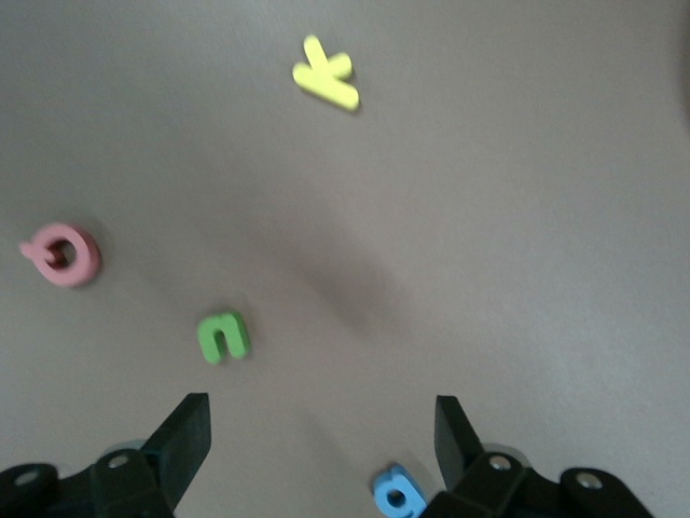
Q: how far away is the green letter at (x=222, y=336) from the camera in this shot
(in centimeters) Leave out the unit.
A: 22.5
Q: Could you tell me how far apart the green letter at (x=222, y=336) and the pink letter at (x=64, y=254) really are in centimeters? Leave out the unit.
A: 9.8
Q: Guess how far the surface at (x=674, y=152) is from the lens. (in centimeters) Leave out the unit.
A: 19.9
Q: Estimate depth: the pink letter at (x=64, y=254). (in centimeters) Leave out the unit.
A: 22.6
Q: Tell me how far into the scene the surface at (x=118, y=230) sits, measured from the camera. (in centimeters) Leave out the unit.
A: 22.3
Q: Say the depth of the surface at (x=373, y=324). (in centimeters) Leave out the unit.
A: 22.1
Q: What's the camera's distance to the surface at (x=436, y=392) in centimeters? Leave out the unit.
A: 22.4
